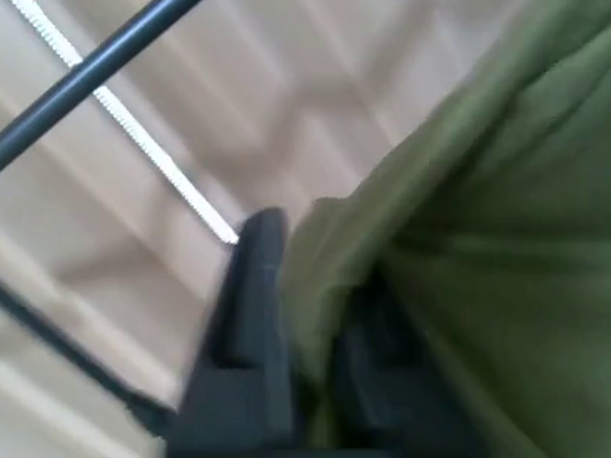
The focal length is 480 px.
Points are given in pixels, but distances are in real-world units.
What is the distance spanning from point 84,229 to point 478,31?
592mm

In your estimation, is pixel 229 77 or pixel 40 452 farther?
pixel 40 452

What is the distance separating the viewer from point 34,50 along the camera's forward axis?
51.9cm

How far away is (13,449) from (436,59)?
909 millimetres

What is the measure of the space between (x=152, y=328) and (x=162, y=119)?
12.70 inches

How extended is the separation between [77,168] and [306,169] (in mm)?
308

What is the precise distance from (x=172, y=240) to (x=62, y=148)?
188mm

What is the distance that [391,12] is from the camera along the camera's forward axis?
0.627m

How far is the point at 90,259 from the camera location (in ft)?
2.116

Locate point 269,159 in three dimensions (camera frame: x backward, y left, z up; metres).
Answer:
(-0.678, 0.053, 0.098)

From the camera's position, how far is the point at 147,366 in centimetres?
72.8

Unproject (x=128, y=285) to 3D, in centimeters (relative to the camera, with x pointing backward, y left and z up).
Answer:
(-68.8, 26.2, -8.3)

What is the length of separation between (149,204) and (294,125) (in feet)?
0.725

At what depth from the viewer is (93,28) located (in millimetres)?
532

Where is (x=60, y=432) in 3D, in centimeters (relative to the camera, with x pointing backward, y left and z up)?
(-77.4, 41.8, -34.8)

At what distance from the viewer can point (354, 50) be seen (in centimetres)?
64.1

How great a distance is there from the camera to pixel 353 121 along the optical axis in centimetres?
67.6

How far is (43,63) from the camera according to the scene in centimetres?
52.8

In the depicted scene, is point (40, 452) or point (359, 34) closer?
point (359, 34)

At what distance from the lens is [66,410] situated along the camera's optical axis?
0.727 m
